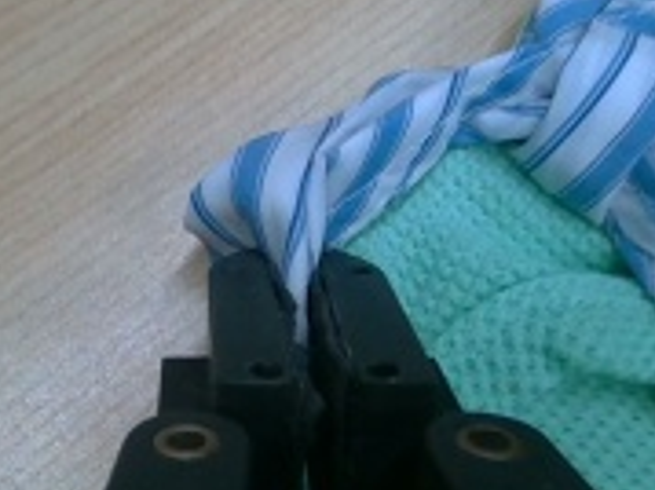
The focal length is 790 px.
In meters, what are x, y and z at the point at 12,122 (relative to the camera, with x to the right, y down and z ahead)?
(-0.049, -0.019, 0.118)

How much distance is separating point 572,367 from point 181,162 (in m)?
0.063

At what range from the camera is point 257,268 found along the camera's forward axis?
9.5cm

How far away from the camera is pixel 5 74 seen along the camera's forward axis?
0.395ft

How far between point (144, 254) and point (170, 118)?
2.3cm

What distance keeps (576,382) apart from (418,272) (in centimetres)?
2.3

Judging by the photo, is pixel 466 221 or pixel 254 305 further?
pixel 466 221

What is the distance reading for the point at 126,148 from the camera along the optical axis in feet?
0.398

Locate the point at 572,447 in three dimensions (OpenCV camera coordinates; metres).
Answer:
(0.029, 0.025, 0.101)

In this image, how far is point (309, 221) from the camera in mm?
93

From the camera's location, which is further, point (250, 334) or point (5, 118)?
point (5, 118)

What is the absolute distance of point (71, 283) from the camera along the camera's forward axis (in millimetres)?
113

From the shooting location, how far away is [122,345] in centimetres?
11.2

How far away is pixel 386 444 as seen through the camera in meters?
0.075

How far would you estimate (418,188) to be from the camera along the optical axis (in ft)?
0.355

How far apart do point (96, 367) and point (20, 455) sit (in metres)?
0.016

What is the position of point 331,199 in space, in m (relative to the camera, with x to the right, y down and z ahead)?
(0.000, -0.005, 0.097)

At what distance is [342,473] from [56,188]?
0.067 m

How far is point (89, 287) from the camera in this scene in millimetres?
114

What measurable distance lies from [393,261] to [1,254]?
0.057m

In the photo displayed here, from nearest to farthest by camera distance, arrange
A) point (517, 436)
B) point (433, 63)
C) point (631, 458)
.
1. point (517, 436)
2. point (631, 458)
3. point (433, 63)

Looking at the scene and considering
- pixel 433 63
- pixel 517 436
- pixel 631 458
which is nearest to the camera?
pixel 517 436
